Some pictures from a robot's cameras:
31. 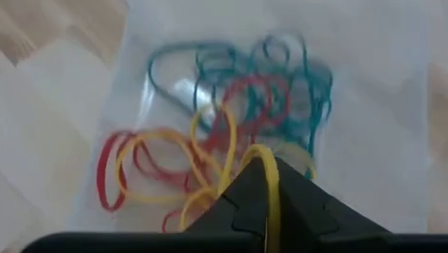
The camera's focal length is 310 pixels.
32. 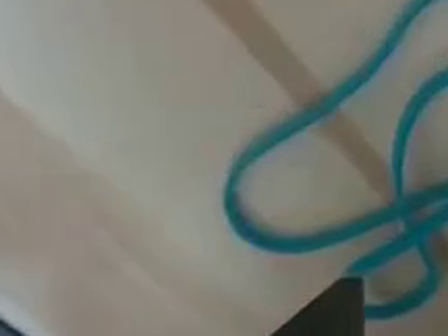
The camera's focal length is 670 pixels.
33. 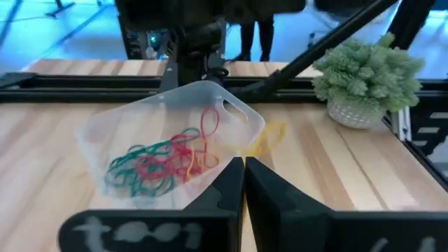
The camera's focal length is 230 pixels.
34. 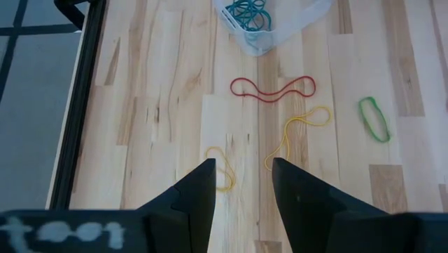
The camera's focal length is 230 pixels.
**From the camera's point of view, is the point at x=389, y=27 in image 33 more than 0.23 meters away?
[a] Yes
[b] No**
a

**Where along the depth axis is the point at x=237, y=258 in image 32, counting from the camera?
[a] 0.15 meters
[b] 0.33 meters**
a

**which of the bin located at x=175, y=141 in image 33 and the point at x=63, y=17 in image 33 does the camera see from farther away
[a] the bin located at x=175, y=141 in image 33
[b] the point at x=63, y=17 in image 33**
b

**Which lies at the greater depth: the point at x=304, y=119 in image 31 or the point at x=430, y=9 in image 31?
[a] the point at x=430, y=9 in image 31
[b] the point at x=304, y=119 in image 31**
a

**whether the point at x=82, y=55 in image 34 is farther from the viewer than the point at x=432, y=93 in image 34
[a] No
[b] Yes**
b

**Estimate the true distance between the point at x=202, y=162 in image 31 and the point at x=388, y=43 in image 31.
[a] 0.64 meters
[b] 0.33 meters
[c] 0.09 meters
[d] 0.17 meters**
d

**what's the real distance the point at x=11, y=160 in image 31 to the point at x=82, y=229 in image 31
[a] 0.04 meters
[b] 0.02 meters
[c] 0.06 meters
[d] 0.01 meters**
c

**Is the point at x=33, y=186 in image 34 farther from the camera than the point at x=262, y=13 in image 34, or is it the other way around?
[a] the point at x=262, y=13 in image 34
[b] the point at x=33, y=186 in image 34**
b

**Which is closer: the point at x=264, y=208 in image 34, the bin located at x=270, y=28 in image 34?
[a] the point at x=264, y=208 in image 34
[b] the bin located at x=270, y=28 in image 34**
a

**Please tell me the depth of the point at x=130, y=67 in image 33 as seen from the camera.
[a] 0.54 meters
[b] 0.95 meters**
a

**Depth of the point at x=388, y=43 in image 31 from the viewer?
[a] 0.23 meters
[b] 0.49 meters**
a

